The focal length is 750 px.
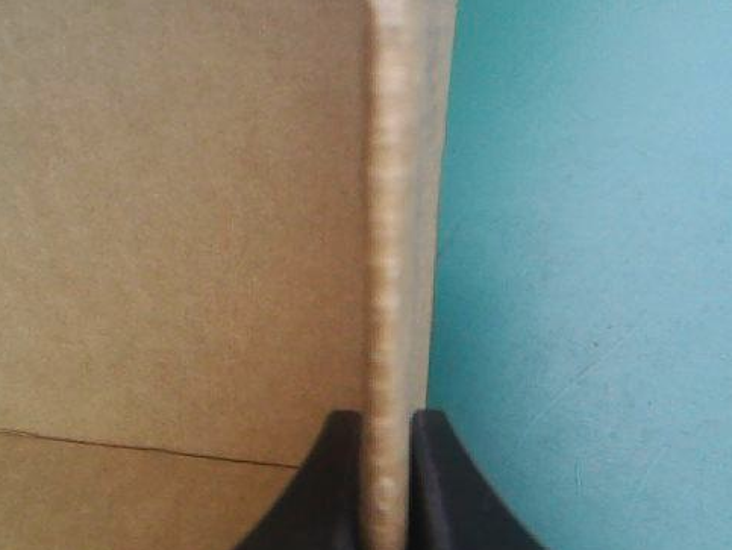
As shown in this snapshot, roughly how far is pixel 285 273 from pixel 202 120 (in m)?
0.040

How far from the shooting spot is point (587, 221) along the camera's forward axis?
0.332 meters

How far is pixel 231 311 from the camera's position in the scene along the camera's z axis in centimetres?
18.1

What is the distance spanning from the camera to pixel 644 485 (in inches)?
11.80

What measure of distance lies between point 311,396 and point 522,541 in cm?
10.8

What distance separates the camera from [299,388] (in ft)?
0.607

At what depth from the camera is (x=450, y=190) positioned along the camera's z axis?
0.348m

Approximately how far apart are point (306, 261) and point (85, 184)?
0.179ft

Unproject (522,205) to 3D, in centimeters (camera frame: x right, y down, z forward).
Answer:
(7.1, -3.2, 33.9)

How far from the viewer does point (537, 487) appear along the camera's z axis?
1.008ft

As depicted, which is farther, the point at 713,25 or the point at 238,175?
the point at 713,25

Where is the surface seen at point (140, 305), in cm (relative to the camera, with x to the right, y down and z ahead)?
(-5.5, 0.7, 18.3)

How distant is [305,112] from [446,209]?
0.187 meters

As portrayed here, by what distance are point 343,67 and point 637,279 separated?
20.6cm

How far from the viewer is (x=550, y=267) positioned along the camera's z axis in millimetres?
330

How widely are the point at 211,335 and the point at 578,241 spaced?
0.200 metres

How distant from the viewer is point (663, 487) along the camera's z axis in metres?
0.298

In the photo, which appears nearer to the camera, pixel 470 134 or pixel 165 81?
pixel 165 81

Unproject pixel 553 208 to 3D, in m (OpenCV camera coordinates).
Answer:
(0.085, -0.030, 0.336)

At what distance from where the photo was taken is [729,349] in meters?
0.307
